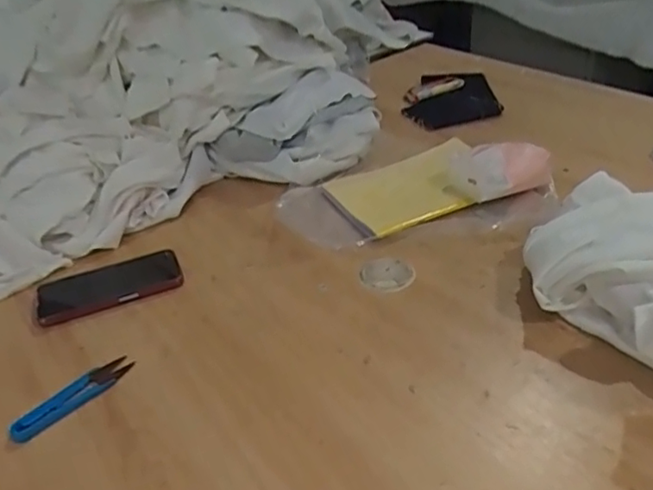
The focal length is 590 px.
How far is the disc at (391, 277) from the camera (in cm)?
69.4
